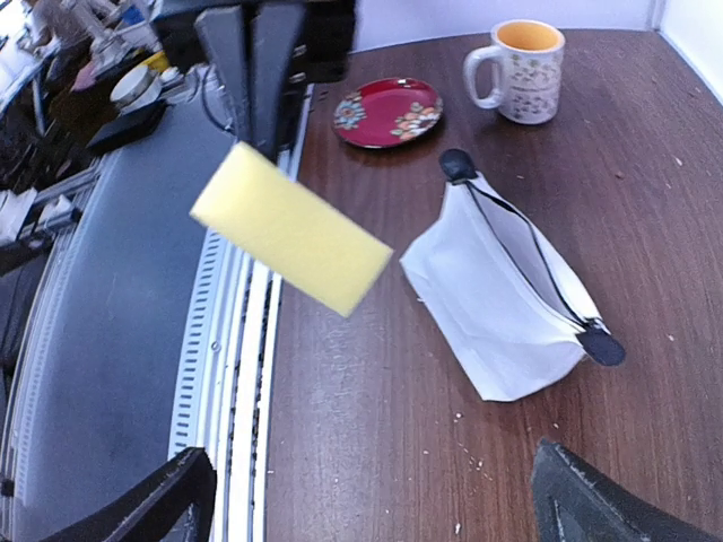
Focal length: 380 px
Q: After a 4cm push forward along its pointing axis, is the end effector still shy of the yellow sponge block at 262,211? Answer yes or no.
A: Yes.
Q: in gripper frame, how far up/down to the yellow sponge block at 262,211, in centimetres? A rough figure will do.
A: 5 up
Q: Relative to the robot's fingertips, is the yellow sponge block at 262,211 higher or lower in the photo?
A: Higher.
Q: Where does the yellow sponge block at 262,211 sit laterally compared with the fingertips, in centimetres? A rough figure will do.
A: 4 to the left
